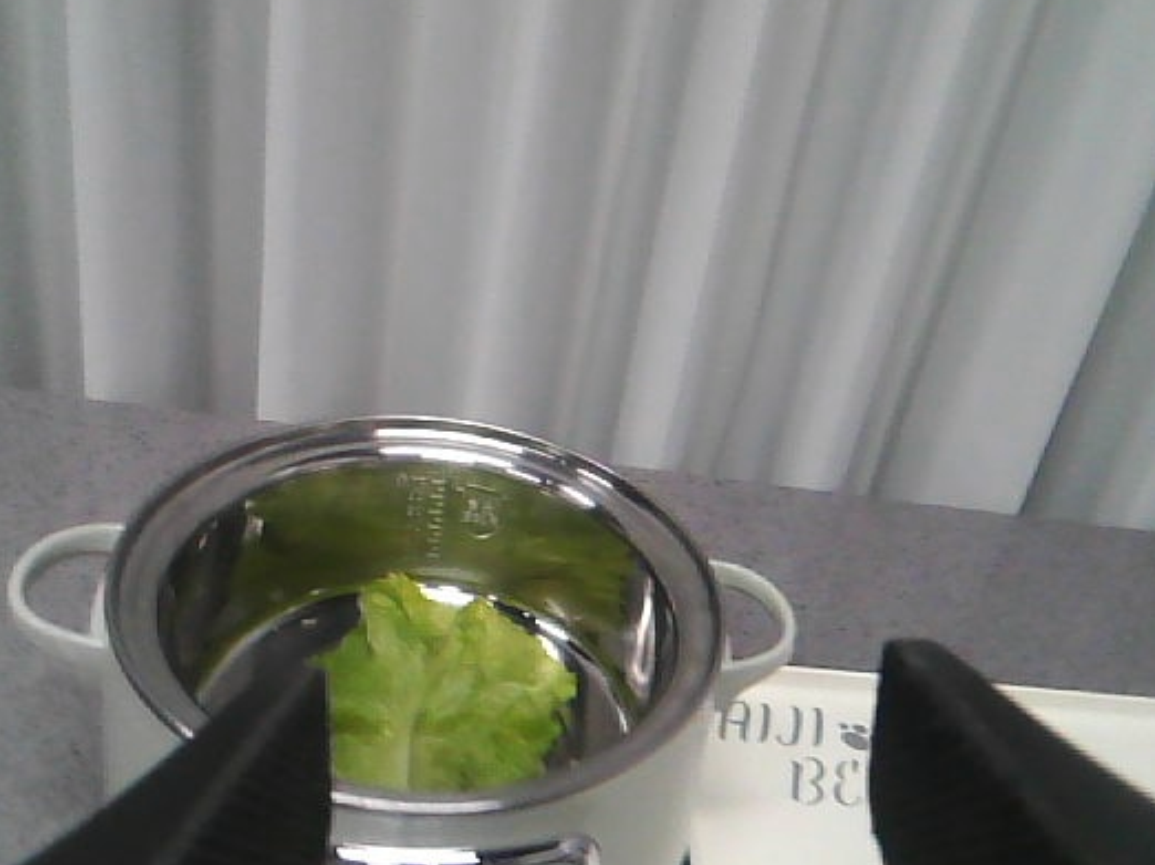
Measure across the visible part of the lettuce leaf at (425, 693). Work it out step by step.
Physical size ≈ 10.9 cm
Edge pixels: (319, 658), (556, 737)
Size in the image = √((556 − 319)² + (737 − 658)²) = 250 px
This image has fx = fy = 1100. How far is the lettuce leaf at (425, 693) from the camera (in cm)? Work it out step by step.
Distance = focal length × physical size ÷ size in the image = 1100 × 10.9 ÷ 250 = 48.0 cm
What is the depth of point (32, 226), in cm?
75.3
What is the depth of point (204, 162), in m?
0.727
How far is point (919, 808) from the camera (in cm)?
10.9
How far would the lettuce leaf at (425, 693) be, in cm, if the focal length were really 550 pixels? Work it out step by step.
Distance = focal length × physical size ÷ size in the image = 550 × 10.9 ÷ 250 = 24.0 cm
